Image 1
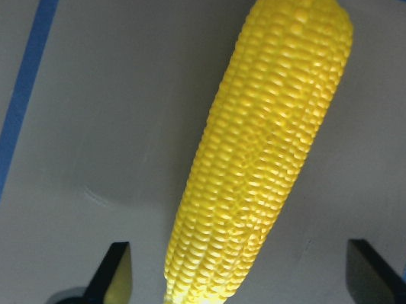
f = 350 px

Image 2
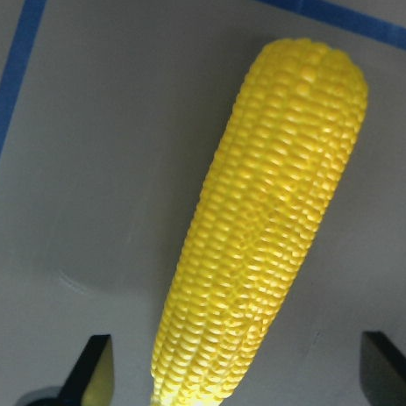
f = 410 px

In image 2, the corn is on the right.
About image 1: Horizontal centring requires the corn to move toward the left.
